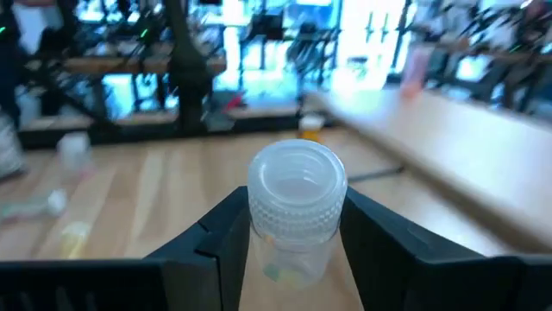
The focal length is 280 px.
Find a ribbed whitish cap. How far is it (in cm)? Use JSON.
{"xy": [296, 177], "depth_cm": 8.8}
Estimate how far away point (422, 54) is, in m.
0.366
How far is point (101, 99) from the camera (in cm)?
141.9
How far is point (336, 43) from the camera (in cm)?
379.3
